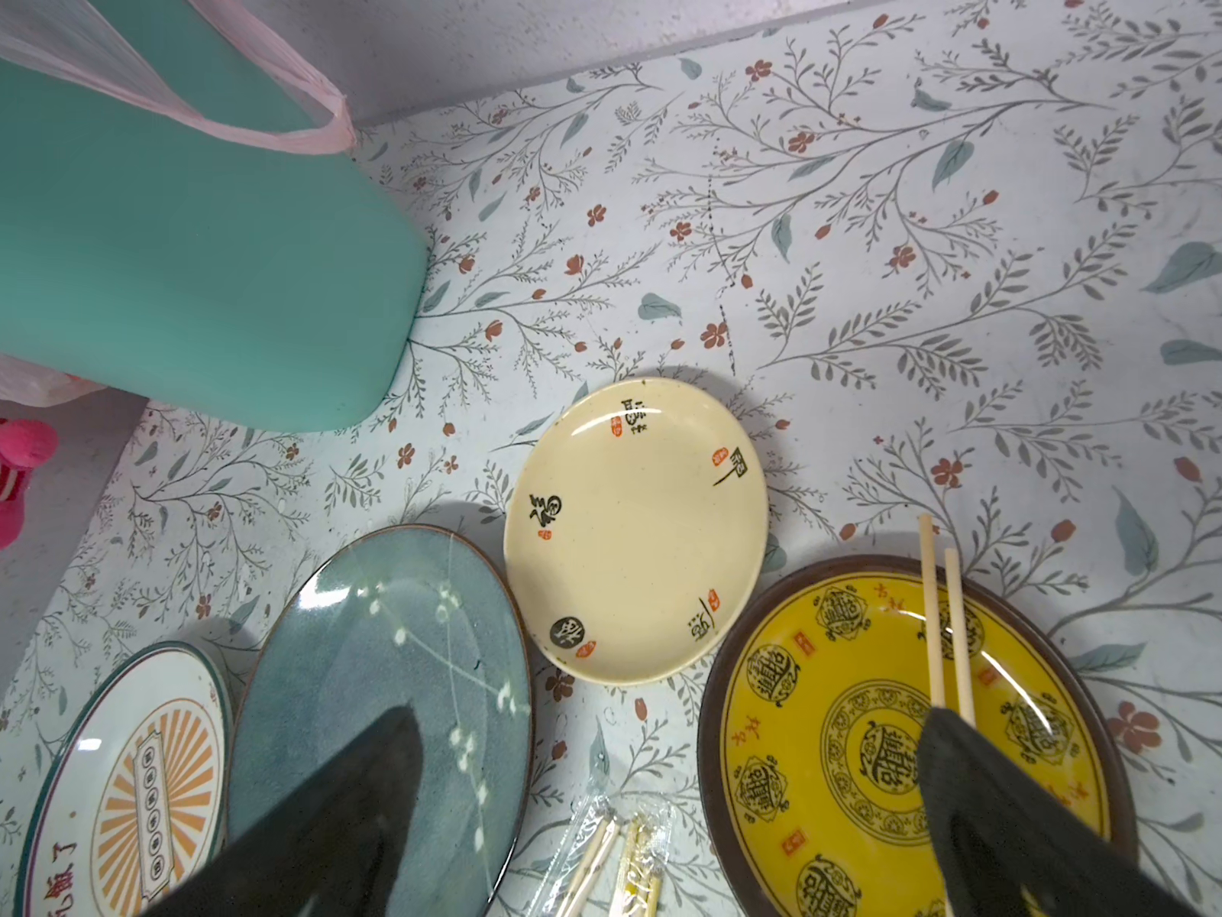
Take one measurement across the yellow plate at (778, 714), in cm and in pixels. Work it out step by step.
Real size ~ 15.1 cm
Edge pixels: (701, 790), (1075, 672)
Size in the image = sqrt((1075 - 701)**2 + (790 - 672)**2) = 392 px
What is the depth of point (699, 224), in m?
0.339
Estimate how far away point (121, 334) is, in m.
0.270
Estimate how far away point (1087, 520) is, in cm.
21.3
